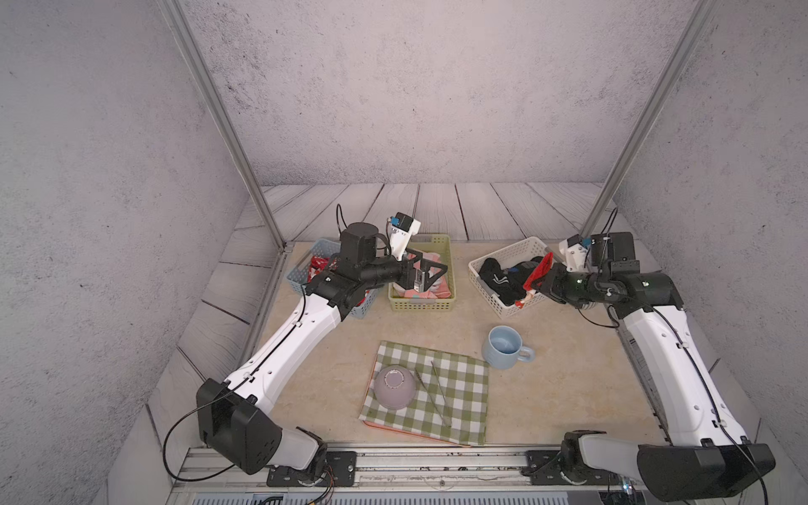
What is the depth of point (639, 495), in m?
0.711
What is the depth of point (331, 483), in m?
0.723
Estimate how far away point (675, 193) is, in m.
0.825
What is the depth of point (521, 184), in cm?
109.0
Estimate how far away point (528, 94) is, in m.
0.870
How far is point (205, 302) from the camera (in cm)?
82.9
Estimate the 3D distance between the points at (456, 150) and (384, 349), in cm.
64.4
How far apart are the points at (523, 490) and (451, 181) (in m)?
0.885
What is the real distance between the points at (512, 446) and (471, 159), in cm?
82.5
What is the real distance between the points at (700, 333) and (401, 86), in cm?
96.6
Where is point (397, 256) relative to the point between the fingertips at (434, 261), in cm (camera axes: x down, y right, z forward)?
-0.8, -7.8, -7.5
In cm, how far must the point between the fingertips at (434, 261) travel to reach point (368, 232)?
20.0
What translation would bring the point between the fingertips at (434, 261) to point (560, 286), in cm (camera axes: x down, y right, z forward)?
5.2, 24.9, -7.7
